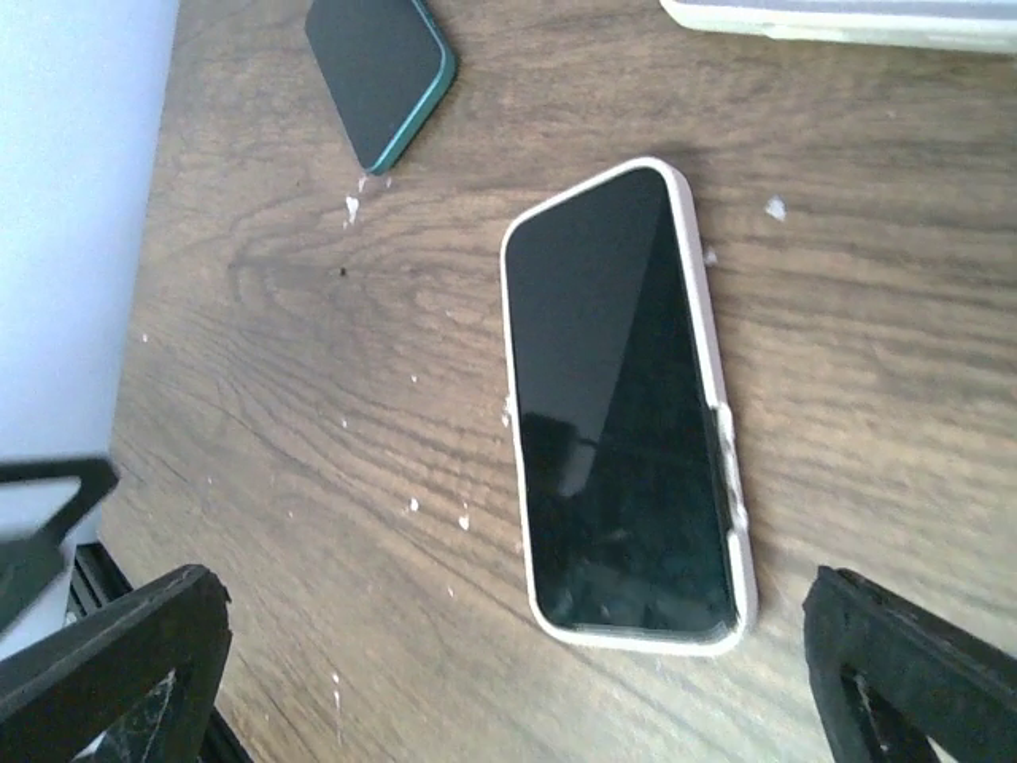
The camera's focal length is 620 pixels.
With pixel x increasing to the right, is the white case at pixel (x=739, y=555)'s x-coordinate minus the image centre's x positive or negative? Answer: positive
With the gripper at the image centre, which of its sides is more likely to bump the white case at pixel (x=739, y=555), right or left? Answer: right
